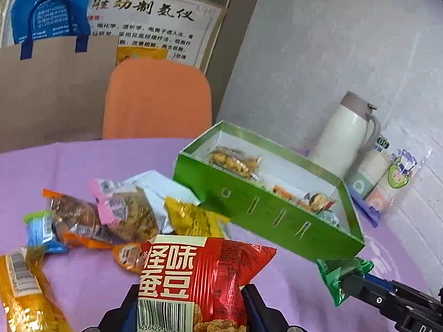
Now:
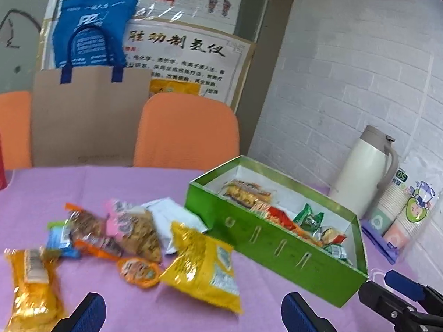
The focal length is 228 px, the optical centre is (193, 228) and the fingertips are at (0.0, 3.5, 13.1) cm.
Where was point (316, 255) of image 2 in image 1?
[314, 224]
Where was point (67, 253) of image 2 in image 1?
[52, 249]
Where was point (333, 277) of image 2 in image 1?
[331, 245]
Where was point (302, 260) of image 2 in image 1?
[302, 230]
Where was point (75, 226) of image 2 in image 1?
[58, 215]
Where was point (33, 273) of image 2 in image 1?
[22, 284]
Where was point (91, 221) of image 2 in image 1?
[75, 208]
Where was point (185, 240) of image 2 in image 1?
[184, 218]
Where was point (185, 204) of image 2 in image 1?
[174, 176]
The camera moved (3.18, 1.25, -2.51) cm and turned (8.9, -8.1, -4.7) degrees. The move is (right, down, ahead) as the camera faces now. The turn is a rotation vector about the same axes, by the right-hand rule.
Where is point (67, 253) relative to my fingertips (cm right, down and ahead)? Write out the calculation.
Match in image 1: (52, 249)
Lens distortion: significant, but it mostly cancels in the depth
With the camera's turn undone = (52, 249) rotated by (-8.9, 8.1, 4.7) degrees = (88, 273)
Shift in x = 88 - 67 = 21 px
Pixels from centre = 88 - 193 = -105 px
Depth = (focal length * move right - pixels from centre * move ahead) / shift = (228 * 3.18 - (-105) * (-2.51)) / 21 = (725.04 - 263.55) / 21 = 461.49 / 21 = 22.0 cm
Right of the camera ≈ -13.8 cm
Down from the camera ≈ 2.7 cm
Offset = (right, down, depth) - fingertips = (-13.8, 2.7, 22.0) - (0.0, 3.5, 13.1) = (-13.8, -0.8, 8.9) cm
If I closed now, would that point be between the fingertips? no
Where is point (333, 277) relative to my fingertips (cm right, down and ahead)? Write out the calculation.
Match in image 1: (331, 245)
Lens distortion: significant, but it mostly cancels in the depth
With the camera's turn undone = (331, 245) rotated by (-8.9, 8.1, 4.7) degrees = (381, 300)
Shift in x = 381 - 333 = 48 px
Pixels from centre = 381 - 193 = 188 px
Depth = (focal length * move right - pixels from centre * move ahead) / shift = (228 * 3.18 - 188 * (-2.51)) / 48 = (725.04 - (-471.88)) / 48 = 1196.92 / 48 = 24.9 cm
Right of the camera ≈ 18.2 cm
Down from the camera ≈ 6.3 cm
Offset = (right, down, depth) - fingertips = (18.2, 6.3, 24.9) - (0.0, 3.5, 13.1) = (18.2, 2.8, 11.8) cm
If I closed now, would that point be between the fingertips? no
